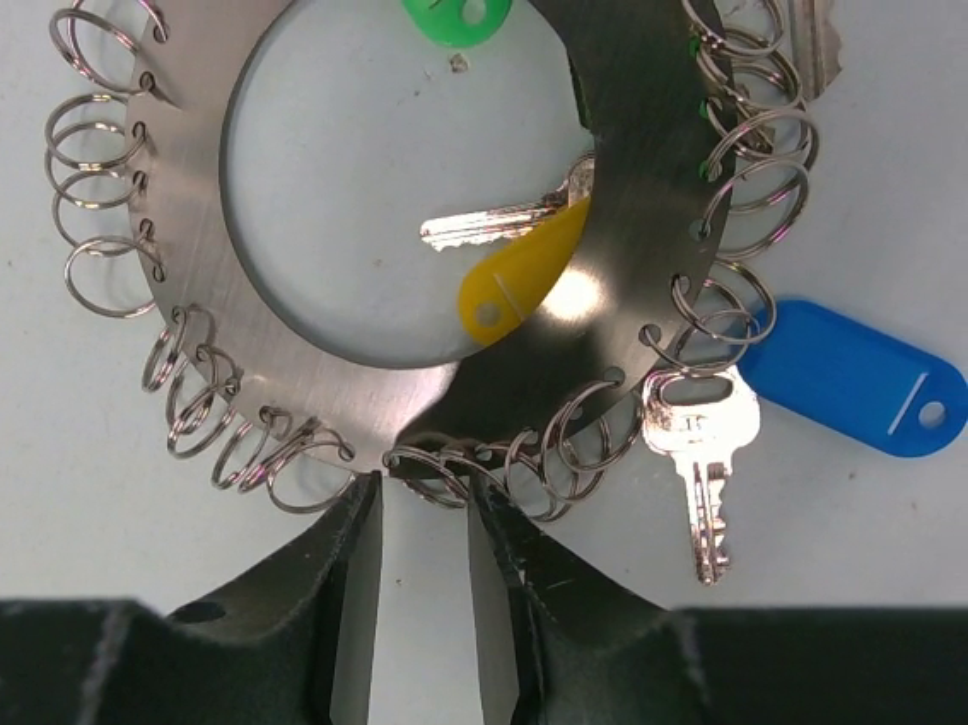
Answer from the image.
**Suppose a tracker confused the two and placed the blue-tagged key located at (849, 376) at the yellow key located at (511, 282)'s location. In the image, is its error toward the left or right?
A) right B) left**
B)

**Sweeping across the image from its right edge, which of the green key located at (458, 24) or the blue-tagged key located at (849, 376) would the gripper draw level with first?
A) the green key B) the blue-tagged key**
B)

